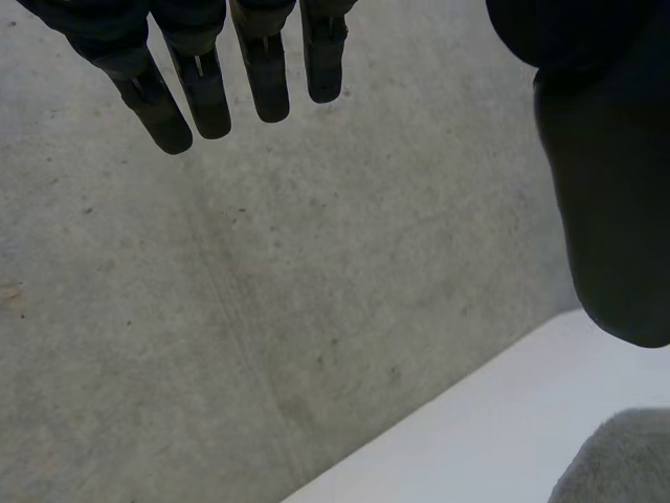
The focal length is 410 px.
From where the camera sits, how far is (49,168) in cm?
57.1

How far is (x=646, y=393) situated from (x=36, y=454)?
74.7 cm

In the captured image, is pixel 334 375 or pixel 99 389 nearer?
pixel 99 389

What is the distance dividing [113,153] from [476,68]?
0.83m

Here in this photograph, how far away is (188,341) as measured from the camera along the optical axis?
591 millimetres

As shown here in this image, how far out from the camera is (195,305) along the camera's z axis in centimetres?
60.6

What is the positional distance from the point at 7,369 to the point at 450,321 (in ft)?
2.24

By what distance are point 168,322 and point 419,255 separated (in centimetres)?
45.9

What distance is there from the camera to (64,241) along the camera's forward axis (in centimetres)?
55.8

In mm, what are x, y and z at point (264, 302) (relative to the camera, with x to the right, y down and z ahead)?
(-113, 75, 648)

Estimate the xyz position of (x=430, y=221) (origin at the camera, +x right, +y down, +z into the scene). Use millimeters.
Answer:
(189, -67, 822)

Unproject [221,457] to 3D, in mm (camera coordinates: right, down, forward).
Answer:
(-160, 283, 570)

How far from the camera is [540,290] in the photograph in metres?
0.90

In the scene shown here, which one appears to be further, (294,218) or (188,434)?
(294,218)

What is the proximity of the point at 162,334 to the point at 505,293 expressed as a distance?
2.159ft

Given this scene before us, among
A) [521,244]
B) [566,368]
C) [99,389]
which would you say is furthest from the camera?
[521,244]

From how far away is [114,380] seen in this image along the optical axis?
0.54m

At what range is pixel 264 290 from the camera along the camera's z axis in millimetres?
653

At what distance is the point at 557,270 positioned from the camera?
93.3 cm

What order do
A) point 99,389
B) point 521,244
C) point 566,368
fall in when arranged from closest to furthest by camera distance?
point 99,389, point 566,368, point 521,244

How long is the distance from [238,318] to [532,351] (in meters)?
0.53

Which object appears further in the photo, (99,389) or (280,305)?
(280,305)

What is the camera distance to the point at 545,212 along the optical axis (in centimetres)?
96.6
